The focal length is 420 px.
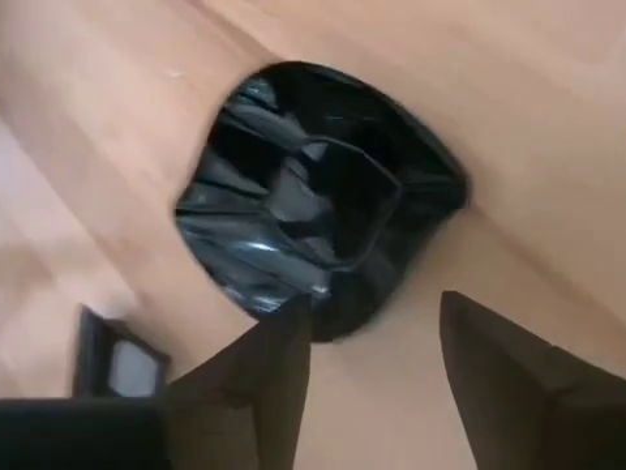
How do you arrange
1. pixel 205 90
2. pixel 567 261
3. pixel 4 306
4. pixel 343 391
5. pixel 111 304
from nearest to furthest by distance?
pixel 567 261 < pixel 343 391 < pixel 205 90 < pixel 111 304 < pixel 4 306

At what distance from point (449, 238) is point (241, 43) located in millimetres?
112

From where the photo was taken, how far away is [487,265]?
4.92 inches

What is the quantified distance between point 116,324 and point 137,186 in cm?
7.2

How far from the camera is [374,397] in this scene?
0.149 meters

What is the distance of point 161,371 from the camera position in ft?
0.675

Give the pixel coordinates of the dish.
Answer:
(318, 216)

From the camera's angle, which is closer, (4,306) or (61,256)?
(61,256)

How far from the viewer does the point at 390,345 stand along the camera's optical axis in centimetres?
14.4

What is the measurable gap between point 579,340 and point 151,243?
18.1 cm

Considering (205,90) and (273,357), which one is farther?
(205,90)

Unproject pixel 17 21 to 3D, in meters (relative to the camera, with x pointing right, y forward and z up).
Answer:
(-0.173, 0.259, 0.125)

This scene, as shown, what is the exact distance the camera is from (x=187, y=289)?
19.7 centimetres

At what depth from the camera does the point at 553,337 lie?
0.116 m

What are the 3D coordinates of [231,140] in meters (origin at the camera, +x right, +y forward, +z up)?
(-0.025, 0.132, 0.029)

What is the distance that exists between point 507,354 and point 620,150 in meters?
0.072

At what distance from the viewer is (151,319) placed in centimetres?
21.2

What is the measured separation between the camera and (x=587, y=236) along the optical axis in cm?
11.0
